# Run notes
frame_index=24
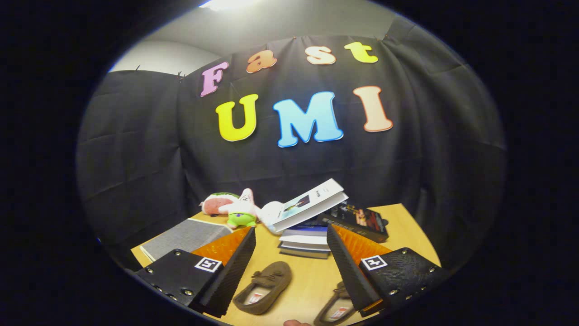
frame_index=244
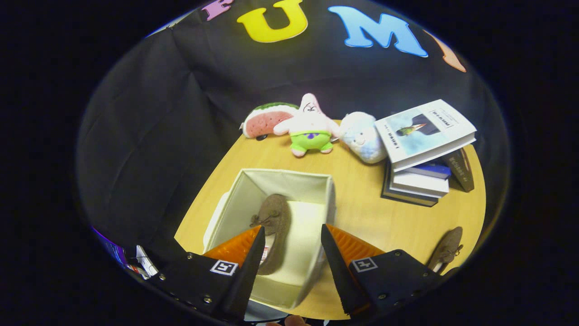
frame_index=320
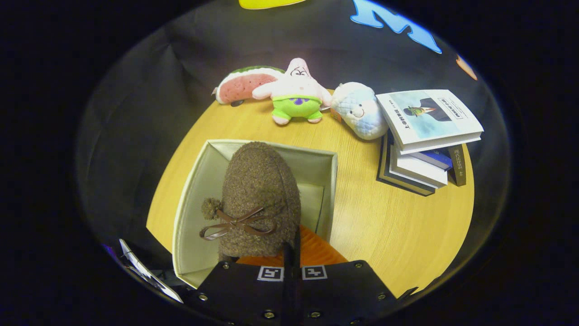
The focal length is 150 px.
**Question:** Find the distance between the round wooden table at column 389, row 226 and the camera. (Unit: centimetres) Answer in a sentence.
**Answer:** The round wooden table at column 389, row 226 is at a depth of 25.9 cm.

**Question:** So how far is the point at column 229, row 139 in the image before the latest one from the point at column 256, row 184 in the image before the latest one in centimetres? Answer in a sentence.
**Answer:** The direct distance between the point at column 229, row 139 in the image before the latest one and the point at column 256, row 184 in the image before the latest one works out to 86.9 cm.

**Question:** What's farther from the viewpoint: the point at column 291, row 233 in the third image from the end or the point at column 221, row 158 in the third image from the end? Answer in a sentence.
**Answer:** Comparing the point at column 221, row 158 in the third image from the end and the point at column 291, row 233 in the third image from the end, the more distant object is the point at column 221, row 158 in the third image from the end.

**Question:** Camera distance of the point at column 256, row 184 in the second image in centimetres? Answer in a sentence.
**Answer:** From the lens, the point at column 256, row 184 in the second image is about 34.9 cm away.

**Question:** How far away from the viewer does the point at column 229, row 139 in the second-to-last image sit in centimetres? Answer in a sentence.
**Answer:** The z-distance from the camera to the point at column 229, row 139 in the second-to-last image is 105.5 cm.

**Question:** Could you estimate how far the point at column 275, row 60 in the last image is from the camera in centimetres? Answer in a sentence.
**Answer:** In camera coordinates, the point at column 275, row 60 in the last image has a depth of 44.7 cm.

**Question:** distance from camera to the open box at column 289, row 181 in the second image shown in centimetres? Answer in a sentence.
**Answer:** Measured from the camera, the open box at column 289, row 181 in the second image shown is 29.1 cm away.

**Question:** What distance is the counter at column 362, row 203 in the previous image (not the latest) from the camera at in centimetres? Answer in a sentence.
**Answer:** The image puts the counter at column 362, row 203 in the previous image (not the latest) at a depth of 34.6 cm.

